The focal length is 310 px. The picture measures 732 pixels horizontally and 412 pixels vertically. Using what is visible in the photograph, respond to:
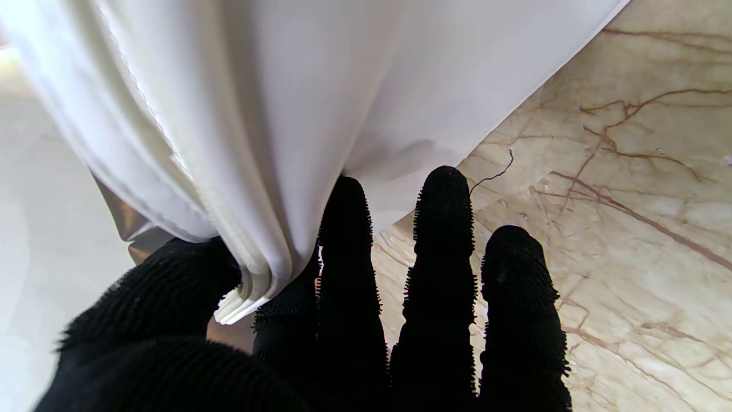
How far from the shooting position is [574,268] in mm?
153

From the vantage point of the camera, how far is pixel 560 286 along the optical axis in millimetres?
164

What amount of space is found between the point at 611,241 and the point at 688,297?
3.2 cm

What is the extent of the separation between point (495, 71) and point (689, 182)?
2.98 inches

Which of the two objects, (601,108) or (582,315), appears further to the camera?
(582,315)

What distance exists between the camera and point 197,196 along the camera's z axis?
7.5 cm

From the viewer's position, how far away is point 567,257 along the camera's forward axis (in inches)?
6.01

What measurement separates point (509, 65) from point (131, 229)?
574 mm

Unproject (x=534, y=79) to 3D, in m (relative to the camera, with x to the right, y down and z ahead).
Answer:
(0.070, -0.054, 0.122)

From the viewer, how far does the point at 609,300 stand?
147 mm

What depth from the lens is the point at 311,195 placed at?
0.296 ft

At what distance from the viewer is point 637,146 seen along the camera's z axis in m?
0.109

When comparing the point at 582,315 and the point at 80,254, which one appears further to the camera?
the point at 80,254

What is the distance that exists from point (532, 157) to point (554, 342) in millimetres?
84

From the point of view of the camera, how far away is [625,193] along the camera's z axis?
4.71 inches

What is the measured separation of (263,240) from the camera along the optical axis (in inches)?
3.34

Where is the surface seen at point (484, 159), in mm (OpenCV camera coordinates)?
(65, -29, 161)

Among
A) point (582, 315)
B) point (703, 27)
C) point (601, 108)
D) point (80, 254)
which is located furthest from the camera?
point (80, 254)

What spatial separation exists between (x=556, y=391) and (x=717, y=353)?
9.5cm

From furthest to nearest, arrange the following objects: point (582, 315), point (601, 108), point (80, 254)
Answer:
point (80, 254) → point (582, 315) → point (601, 108)

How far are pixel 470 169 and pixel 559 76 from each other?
0.062m

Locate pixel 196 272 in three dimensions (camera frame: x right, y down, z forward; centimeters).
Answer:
(-3.9, 1.3, 7.6)

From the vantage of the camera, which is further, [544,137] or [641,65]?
[544,137]
